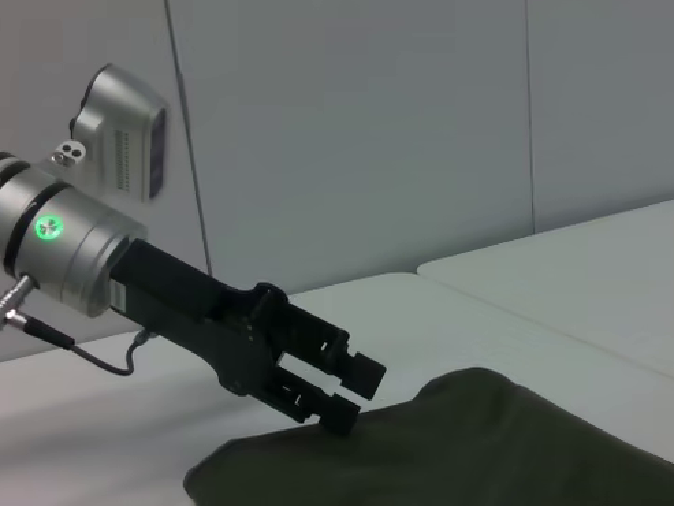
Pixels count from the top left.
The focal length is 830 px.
Less than 70 centimetres between the lens and the spot at pixel column 577, row 166? Yes or no? no
I'd like to know the distance between the spot at pixel column 414, row 398 and the spot at pixel column 424, row 353. Reply in plain English. The distance from the spot at pixel column 414, row 398 to the spot at pixel column 424, row 353 is 9.4 centimetres.
What's the length of the vector from the green glowing lamp near column 49, row 223 to the spot at pixel column 577, row 166? Reply in plain English. Measured point to point, the green glowing lamp near column 49, row 223 and the spot at pixel column 577, row 166 are 69.2 centimetres apart.
How much distance separates the camera from the green glowing lamp near column 49, row 223? Reply in plain English. In camera coordinates, the green glowing lamp near column 49, row 223 has a depth of 46.3 centimetres.
How far does the camera sit from the spot at pixel column 501, row 96? Reply in plain English. Seen from the camera, the spot at pixel column 501, row 96 lies at a depth of 91.7 centimetres.
what is distance of the spot at pixel column 533, row 390 to the camera
Reply in plain English. Relative to the camera, the spot at pixel column 533, row 390 sits at a depth of 56.4 centimetres.
